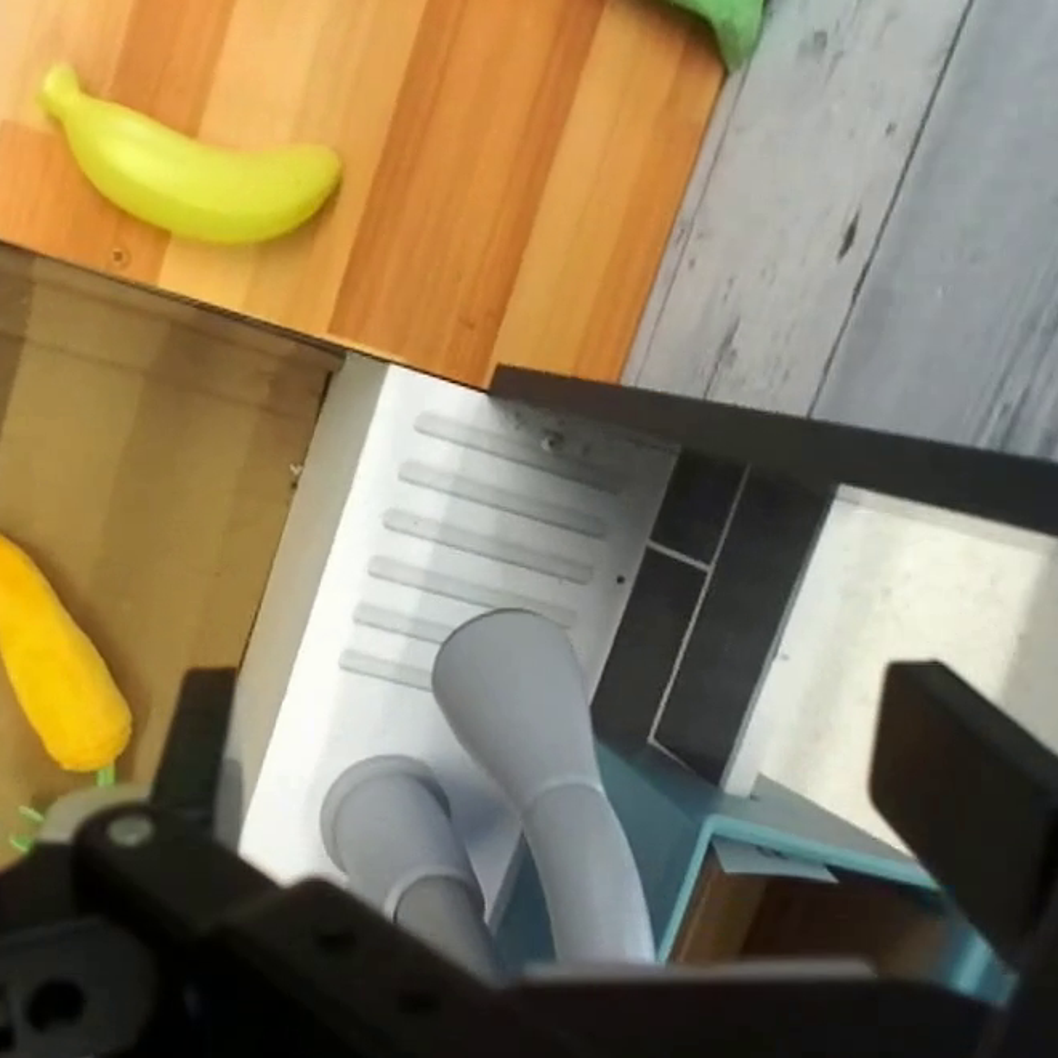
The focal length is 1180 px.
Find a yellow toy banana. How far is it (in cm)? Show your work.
Pixel: (226, 197)
Endpoints: (65, 132), (314, 211)
Size in the image = √((314 - 65)² + (211 - 132)²) = 261 px
Actual size ≈ 8.0 cm
Depth = focal length × actual size / size in the image = 1180 × 8.0 / 261 = 36.2 cm
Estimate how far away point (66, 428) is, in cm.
48.3
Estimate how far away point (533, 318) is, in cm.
41.9
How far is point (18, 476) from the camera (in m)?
0.482
